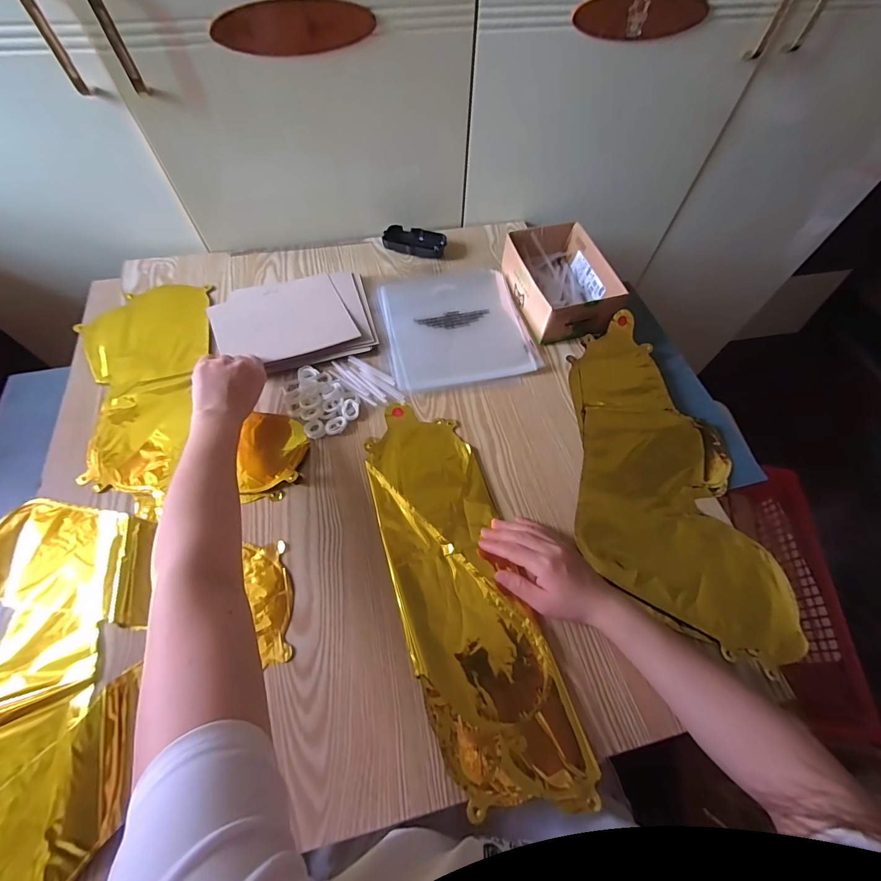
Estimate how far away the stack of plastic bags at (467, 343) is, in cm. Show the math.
Endpoints: (389, 350), (526, 325)
True span: about 21.7 cm
Span in the image = sqrt((526 - 389)^2 + (350 - 325)^2) = 139 px
Focal length: about 390 px
Depth = focal length * true span / span in the image = 390 * 21.7 / 139 = 60.9 cm
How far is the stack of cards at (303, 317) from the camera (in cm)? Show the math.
Endpoints: (213, 340), (370, 309)
True span: about 24.2 cm
Span in the image = sqrt((370 - 213)^2 + (340 - 309)^2) = 160 px
Depth = focal length * true span / span in the image = 390 * 24.2 / 160 = 59.0 cm
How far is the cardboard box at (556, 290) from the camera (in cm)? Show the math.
Endpoints: (535, 226), (593, 335)
True span: about 19.1 cm
Span in the image = sqrt((593 - 535)^2 + (335 - 226)^2) = 123 px
Depth = focal length * true span / span in the image = 390 * 19.1 / 123 = 60.6 cm
